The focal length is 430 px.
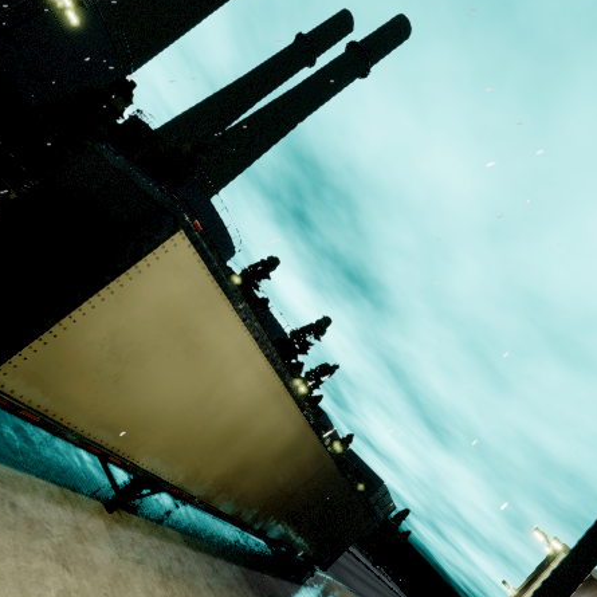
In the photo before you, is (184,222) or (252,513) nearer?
(184,222)

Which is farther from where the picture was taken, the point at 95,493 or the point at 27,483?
the point at 95,493

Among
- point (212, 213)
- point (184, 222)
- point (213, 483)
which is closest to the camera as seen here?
point (184, 222)

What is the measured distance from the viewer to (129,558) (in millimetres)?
5875

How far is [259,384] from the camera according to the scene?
6983mm

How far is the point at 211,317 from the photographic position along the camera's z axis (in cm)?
564

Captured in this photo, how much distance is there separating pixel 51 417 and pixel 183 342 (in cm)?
172

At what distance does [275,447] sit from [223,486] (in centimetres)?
124

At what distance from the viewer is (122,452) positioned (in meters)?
5.79

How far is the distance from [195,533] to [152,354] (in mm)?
5936

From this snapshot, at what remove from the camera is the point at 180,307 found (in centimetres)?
526

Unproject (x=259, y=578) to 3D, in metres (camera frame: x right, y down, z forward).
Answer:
(-1.04, 7.43, 10.52)

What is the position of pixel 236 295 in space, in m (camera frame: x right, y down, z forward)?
(-0.83, 0.00, 5.80)

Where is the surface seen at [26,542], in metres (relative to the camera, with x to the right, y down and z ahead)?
(-2.95, 2.65, 4.37)

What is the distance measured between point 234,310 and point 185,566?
5.06 metres

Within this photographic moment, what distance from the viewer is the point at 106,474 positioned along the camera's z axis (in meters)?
6.92

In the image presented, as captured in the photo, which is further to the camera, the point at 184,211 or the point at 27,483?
the point at 27,483

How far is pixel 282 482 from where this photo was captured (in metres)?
9.27

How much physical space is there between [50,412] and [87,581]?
2.05m

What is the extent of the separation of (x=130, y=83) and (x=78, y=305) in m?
35.5

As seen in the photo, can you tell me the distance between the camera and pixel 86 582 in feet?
15.3

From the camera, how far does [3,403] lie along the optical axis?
14.4 ft

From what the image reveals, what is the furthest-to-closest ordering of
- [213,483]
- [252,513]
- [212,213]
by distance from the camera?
[212,213] → [252,513] → [213,483]
